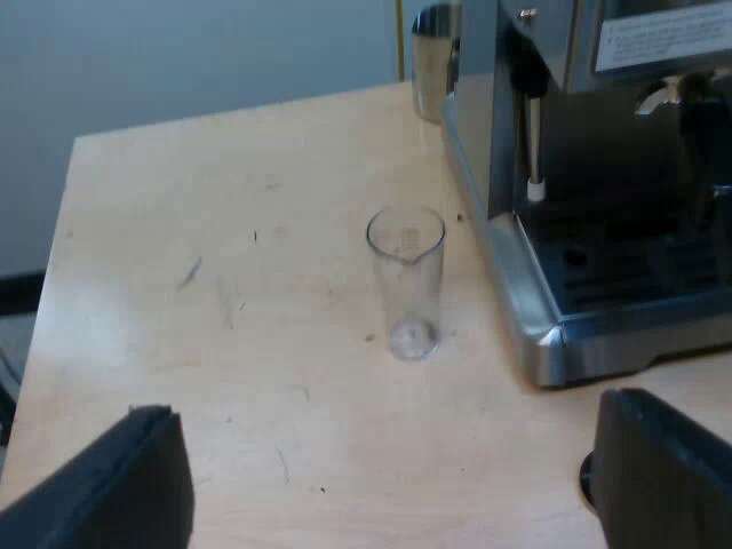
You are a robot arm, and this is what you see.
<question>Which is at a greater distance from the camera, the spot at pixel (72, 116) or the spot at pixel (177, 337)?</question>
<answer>From the camera's viewpoint, the farther of the spot at pixel (72, 116) and the spot at pixel (177, 337) is the spot at pixel (72, 116).</answer>
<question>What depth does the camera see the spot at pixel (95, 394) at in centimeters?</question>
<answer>The spot at pixel (95, 394) sits 52.8 cm from the camera.</answer>
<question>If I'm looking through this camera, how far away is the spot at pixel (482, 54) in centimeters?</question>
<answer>Seen from the camera, the spot at pixel (482, 54) lies at a depth of 48.2 cm.</answer>
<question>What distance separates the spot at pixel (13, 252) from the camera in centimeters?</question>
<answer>In this image, the depth of the spot at pixel (13, 252) is roughly 138.9 cm.</answer>
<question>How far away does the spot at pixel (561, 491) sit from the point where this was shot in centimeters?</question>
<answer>The distance from the camera to the spot at pixel (561, 491) is 44.3 cm.</answer>
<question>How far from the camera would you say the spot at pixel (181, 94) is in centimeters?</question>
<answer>Looking through the camera, the spot at pixel (181, 94) is about 117.9 cm away.</answer>
